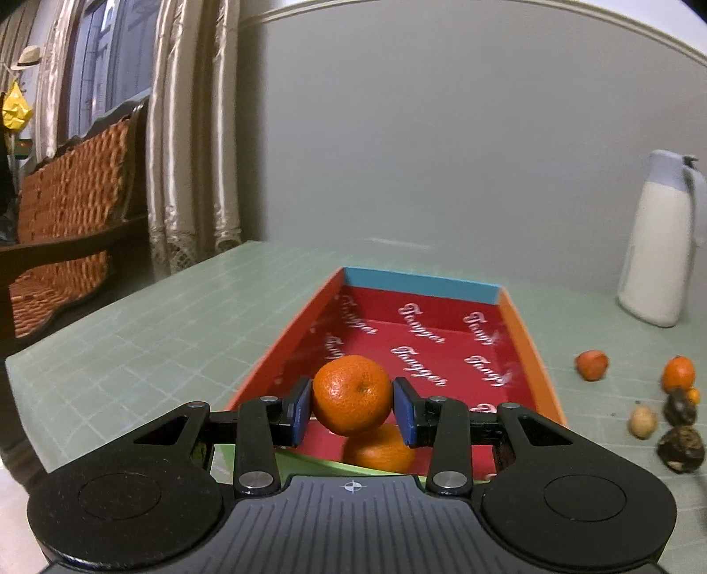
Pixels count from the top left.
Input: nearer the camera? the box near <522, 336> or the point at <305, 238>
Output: The box near <522, 336> is in front.
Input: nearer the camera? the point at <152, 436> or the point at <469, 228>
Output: The point at <152, 436> is in front.
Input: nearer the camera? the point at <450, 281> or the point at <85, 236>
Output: The point at <450, 281> is in front.
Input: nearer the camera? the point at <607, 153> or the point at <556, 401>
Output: The point at <556, 401> is in front.
